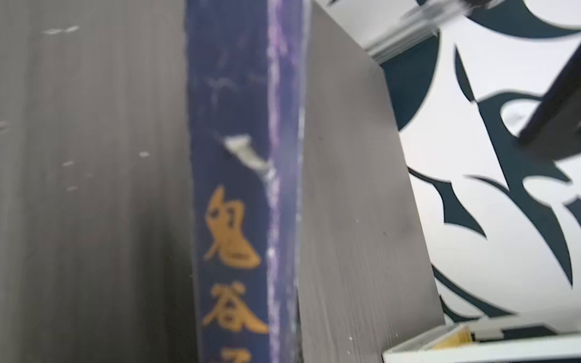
Which object, pixel (126, 140) or pixel (54, 211), has more distance to the camera?
Options: pixel (126, 140) | pixel (54, 211)
=> pixel (126, 140)
Roughly how much farther back than pixel (88, 92) is pixel (418, 197)?
Options: 11.9 in | 7.9 in | 17.8 in | 5.3 in
=> 17.8 in
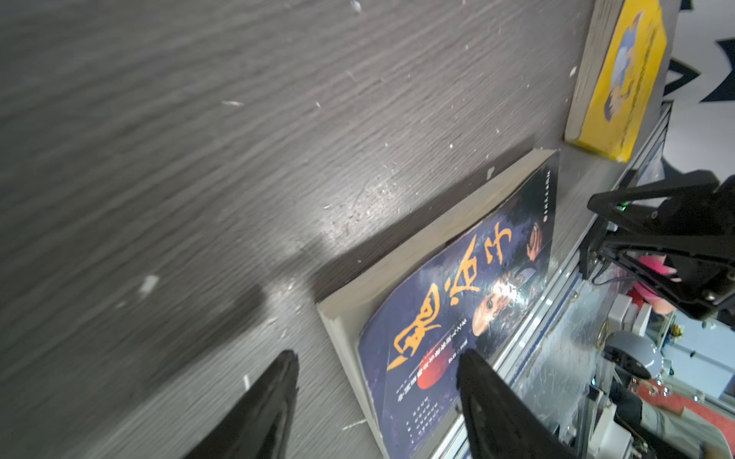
Which object, pixel (441, 435) or pixel (281, 218), has more distance to the camera?
Options: pixel (441, 435) | pixel (281, 218)
=> pixel (441, 435)
Roughly how much farther back than pixel (275, 300) is pixel (534, 160)?
Options: 1.5 in | 3.3 in | 0.7 in
=> 3.3 in
